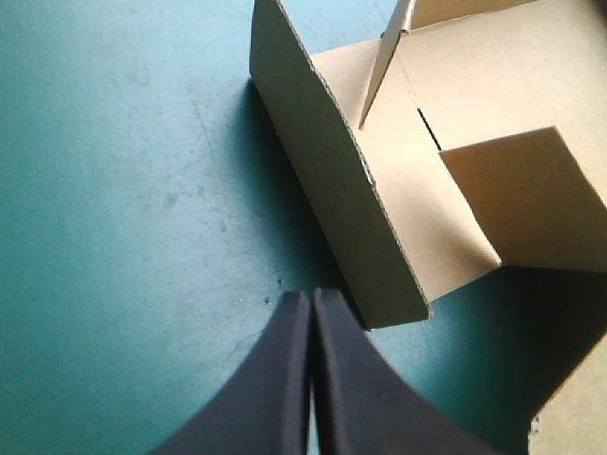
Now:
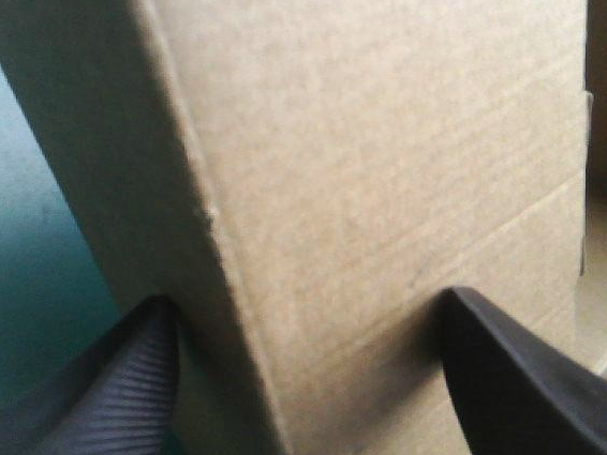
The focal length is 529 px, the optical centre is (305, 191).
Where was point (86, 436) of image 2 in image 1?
on the gripper
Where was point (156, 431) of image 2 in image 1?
on the gripper
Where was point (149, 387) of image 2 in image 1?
on the gripper
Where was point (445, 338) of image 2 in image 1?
on the gripper
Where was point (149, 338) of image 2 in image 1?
on the gripper
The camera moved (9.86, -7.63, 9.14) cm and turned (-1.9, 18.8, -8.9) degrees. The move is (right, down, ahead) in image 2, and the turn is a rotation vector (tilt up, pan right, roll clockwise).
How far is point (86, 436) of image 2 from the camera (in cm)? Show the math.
Same point in image 1: it moves with the camera, so can't triangulate
Estimated depth: about 7.3 cm
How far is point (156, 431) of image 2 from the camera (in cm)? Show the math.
Same point in image 1: it moves with the camera, so can't triangulate
Estimated depth: about 10.3 cm
